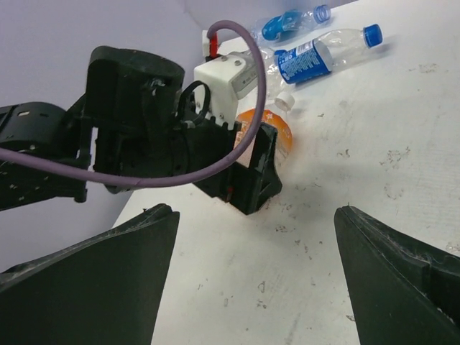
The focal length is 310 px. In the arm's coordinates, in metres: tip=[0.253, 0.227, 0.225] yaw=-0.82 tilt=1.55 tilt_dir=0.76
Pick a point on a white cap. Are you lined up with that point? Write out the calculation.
White cap: pixel (283, 100)
Spot straight below the gripper: (398, 311)
Gap right in the picture ≈ -0.087 m
Gap up in the picture ≈ 0.338 m
Picture right, in the arm's axes = (cos(yaw), sin(yaw)) = (cos(-0.82), sin(-0.82)) = (0.682, -0.731)
Picture up, in the arm's axes = (-sin(yaw), cos(yaw)) = (0.731, 0.682)
Move = gap right × picture right + gap up × picture up = -0.087 × (0.682, -0.731) + 0.338 × (0.731, 0.682) = (0.188, 0.294) m
New position = tip + move = (0.253, 0.227) + (0.188, 0.294) = (0.441, 0.521) m
Length of the move = √(0.188² + 0.294²) = 0.349 m
Lined up (within 0.02 m)? 0.349 ≥ 0.02, so no
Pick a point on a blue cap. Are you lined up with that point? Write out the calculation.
Blue cap: pixel (372, 32)
Spot straight below the gripper: (398, 311)
Gap right in the picture ≈ 0.078 m, after correcting for the viewing angle (in raw pixels, the point is left of the landing spot)
Gap up in the picture ≈ 0.366 m
Picture right, in the arm's axes = (cos(yaw), sin(yaw)) = (cos(-0.82), sin(-0.82)) = (0.682, -0.731)
Picture up, in the arm's axes = (-sin(yaw), cos(yaw)) = (0.731, 0.682)
Move = gap right × picture right + gap up × picture up = 0.078 × (0.682, -0.731) + 0.366 × (0.731, 0.682) = (0.321, 0.193) m
New position = tip + move = (0.253, 0.227) + (0.321, 0.193) = (0.574, 0.420) m
Length of the move = √(0.321² + 0.193²) = 0.375 m
Lined up (within 0.02 m)? 0.375 ≥ 0.02, so no
